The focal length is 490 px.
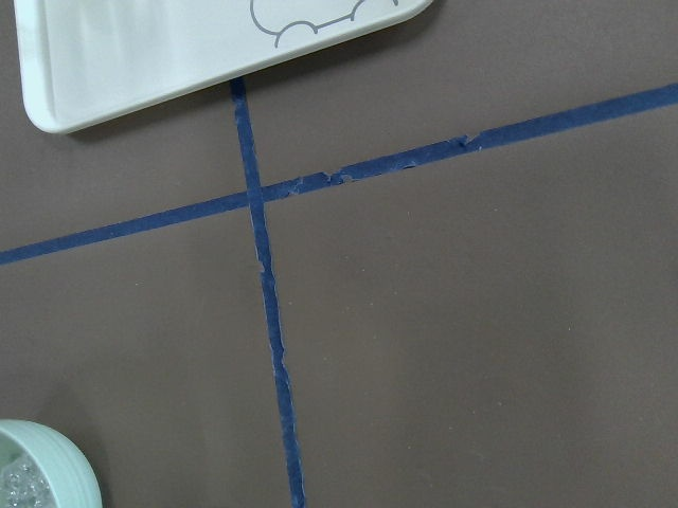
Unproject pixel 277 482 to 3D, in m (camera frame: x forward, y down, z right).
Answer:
(0.299, 0.140, -0.039)

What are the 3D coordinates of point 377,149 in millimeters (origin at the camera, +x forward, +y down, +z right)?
(285, -60, 22)

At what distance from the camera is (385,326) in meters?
0.281

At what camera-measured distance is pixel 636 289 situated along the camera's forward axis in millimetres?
241

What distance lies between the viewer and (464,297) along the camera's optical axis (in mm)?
267

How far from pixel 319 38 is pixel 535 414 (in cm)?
24.2

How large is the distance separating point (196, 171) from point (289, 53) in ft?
0.320

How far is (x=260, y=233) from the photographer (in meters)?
0.308

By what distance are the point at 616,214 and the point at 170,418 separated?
29.4 cm

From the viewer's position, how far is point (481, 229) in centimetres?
26.5

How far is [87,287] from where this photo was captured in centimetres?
35.1

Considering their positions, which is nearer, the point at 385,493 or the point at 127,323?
the point at 385,493

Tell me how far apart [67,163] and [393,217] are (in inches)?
9.82

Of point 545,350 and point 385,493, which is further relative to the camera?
point 385,493

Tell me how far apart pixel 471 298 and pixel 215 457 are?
0.627ft

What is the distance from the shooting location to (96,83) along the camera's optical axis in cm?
35.1

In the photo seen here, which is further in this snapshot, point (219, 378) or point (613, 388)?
point (219, 378)

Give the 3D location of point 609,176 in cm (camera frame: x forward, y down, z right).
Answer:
(24.6, -3.8, 13.5)

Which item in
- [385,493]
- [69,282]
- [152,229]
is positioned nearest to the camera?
[385,493]

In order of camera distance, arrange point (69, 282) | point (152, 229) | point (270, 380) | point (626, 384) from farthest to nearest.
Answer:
point (69, 282) > point (152, 229) > point (270, 380) > point (626, 384)

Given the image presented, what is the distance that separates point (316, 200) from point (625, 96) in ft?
0.565

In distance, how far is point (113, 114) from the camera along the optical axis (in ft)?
1.098

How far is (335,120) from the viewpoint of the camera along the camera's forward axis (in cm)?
29.4
